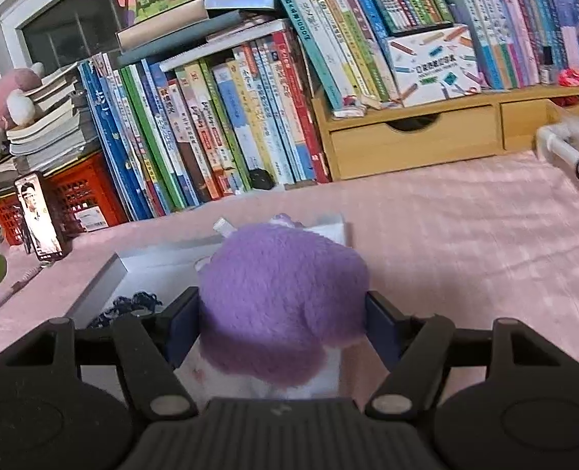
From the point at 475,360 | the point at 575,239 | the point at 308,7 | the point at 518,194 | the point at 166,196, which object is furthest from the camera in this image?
the point at 166,196

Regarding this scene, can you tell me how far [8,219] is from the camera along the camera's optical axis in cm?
68.5

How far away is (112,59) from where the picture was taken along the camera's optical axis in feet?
1.68

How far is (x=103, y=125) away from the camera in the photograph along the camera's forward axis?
0.56 meters

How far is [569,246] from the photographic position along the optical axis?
0.942 ft

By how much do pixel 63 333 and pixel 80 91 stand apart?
603mm

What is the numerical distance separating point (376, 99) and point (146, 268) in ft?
1.29

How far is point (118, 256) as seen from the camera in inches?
18.49

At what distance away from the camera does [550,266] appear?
0.28m

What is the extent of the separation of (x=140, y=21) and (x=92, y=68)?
10.7 centimetres

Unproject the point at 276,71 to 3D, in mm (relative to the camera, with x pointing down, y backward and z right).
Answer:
(-237, -517, -18)

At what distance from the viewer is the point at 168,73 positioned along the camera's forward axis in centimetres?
53.1

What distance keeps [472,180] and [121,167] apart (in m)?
0.54

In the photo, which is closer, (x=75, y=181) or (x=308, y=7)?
(x=308, y=7)

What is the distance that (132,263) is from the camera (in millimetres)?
471

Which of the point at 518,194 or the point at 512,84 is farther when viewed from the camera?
the point at 512,84

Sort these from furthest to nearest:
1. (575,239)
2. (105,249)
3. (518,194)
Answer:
(105,249) > (518,194) > (575,239)

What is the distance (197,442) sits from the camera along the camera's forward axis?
0.163ft

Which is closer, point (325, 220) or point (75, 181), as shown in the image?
point (325, 220)

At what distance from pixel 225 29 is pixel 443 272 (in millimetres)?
437

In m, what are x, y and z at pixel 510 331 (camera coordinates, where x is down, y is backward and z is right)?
(0.024, -0.077, 0.052)

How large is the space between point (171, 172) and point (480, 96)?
19.58 inches

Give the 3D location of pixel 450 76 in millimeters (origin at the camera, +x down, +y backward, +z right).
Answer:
(-211, -450, 220)
